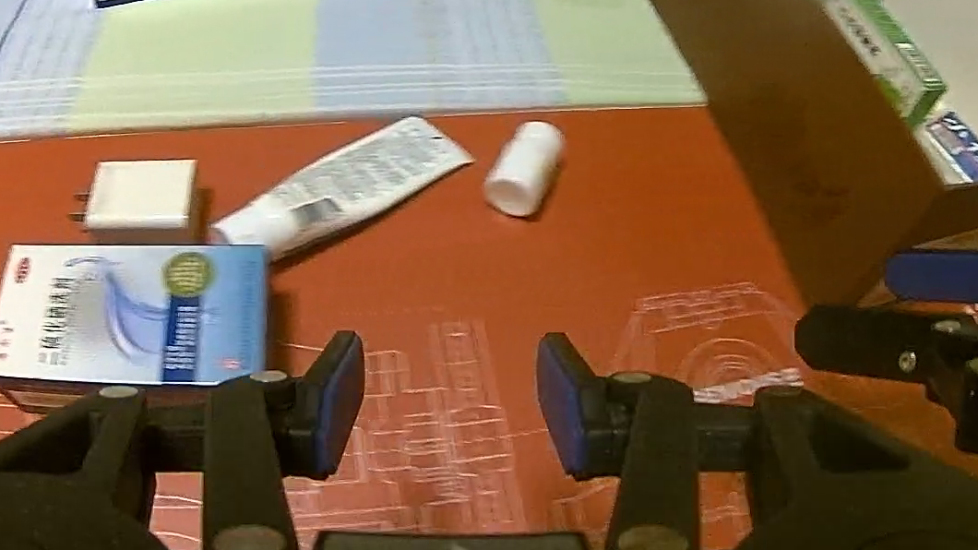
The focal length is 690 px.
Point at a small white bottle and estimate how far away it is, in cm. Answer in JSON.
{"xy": [525, 168], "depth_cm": 33.6}
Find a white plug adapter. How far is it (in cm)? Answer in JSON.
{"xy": [145, 198], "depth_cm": 29.8}
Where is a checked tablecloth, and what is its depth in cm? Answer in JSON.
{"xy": [380, 46], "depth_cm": 41.4}
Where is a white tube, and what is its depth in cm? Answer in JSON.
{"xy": [348, 185], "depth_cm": 33.5}
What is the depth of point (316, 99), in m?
0.38
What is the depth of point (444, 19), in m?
0.44
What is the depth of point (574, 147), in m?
0.38
